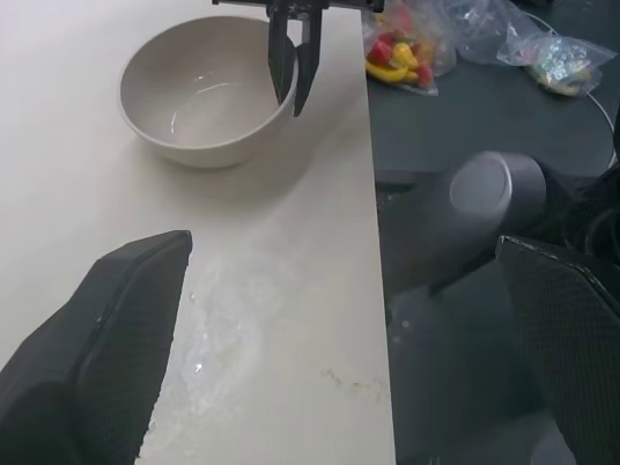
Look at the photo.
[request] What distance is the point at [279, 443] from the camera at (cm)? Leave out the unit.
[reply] 26.4
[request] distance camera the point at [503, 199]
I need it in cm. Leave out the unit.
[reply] 38.8
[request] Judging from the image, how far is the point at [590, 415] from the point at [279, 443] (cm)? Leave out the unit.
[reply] 22.2
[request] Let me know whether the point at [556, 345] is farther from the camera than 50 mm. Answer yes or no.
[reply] Yes.
